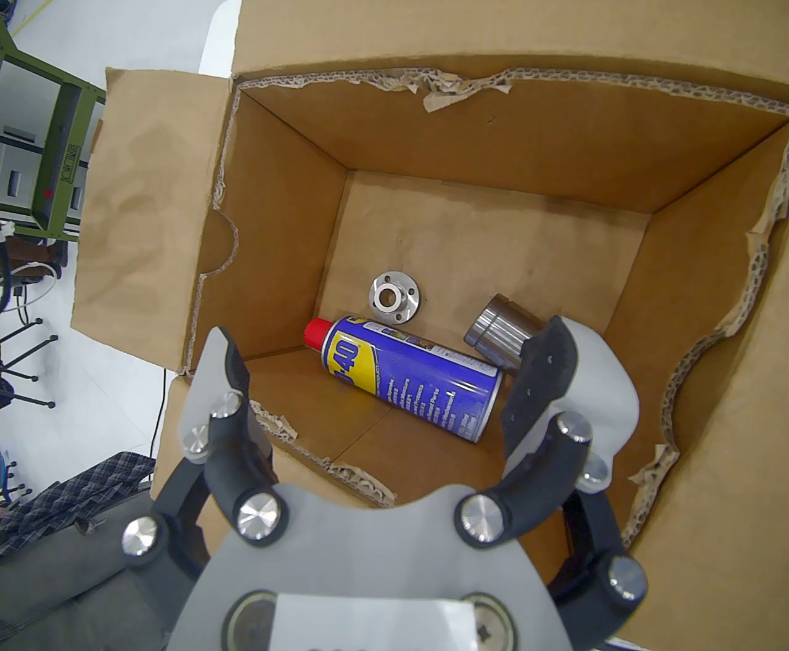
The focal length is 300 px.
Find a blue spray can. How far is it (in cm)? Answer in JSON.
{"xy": [439, 385], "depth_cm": 23.7}
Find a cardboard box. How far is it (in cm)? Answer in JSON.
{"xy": [609, 195], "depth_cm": 20.6}
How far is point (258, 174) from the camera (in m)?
0.234
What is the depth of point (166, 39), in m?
1.537
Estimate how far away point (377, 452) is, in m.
0.210
